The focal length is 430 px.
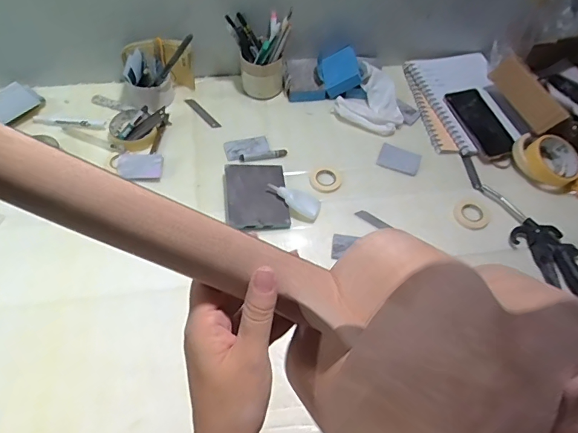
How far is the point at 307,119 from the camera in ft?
2.654

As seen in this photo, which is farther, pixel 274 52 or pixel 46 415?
pixel 274 52

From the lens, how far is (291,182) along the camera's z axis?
723mm

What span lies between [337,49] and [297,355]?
720mm

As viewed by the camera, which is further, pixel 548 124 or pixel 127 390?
pixel 548 124

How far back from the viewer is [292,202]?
0.679 m

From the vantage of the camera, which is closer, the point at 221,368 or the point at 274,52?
the point at 221,368

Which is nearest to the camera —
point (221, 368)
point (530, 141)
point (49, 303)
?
point (221, 368)

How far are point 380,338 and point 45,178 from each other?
0.208 metres

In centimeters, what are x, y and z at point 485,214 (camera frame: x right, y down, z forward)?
(30.5, -0.2, 66.7)

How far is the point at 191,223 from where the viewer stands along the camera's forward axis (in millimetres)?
249

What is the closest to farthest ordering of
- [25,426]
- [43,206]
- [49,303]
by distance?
[43,206], [25,426], [49,303]

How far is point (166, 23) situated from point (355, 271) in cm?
71.1

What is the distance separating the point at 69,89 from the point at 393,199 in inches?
25.11

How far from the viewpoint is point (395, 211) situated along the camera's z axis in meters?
0.693

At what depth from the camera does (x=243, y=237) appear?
271 millimetres

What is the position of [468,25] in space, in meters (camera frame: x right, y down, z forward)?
(0.345, -0.367, 0.828)

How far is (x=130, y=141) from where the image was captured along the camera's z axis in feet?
2.407

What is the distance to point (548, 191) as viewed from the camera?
687mm

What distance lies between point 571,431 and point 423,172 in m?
0.430

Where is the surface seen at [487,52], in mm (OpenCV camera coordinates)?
(384, -318, 834)

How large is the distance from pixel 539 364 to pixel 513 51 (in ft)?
1.943

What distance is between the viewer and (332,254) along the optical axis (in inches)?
25.78
